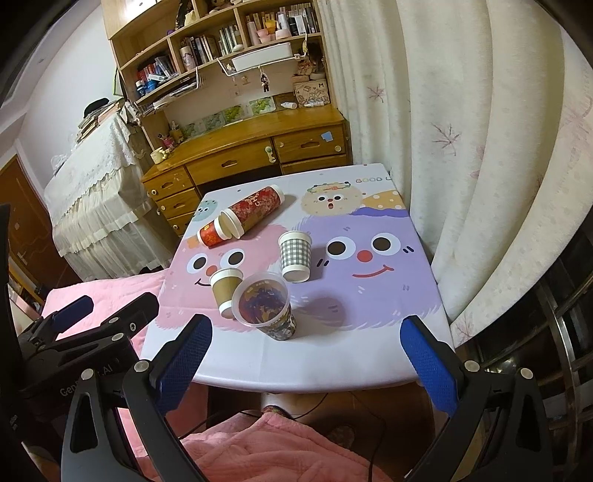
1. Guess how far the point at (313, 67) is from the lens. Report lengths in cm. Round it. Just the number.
108
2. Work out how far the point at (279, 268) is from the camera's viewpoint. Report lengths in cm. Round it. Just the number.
52
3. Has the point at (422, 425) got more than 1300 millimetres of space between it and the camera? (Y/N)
N.
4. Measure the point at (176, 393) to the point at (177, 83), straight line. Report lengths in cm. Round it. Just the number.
171
